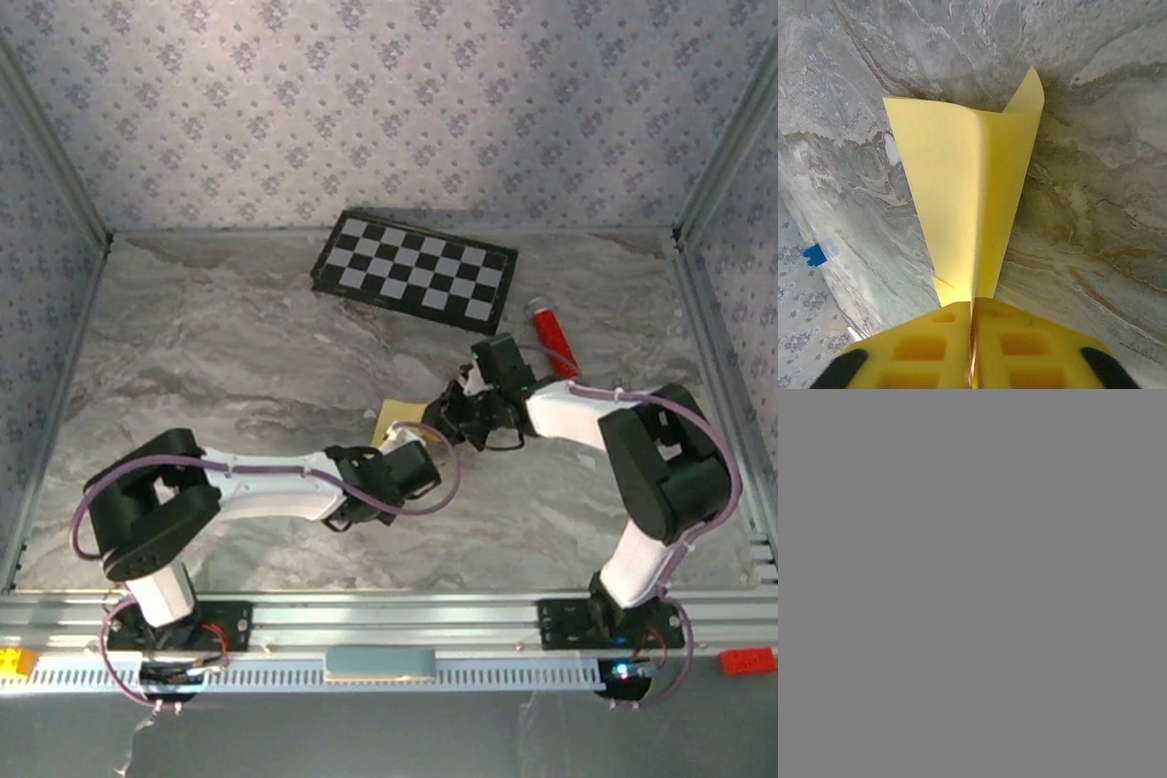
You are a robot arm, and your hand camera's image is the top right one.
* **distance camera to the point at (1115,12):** 6 centimeters
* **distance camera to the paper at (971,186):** 12 centimeters
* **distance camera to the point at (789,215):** 64 centimeters
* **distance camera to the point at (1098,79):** 7 centimeters
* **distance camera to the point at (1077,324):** 12 centimeters
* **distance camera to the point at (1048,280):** 12 centimeters
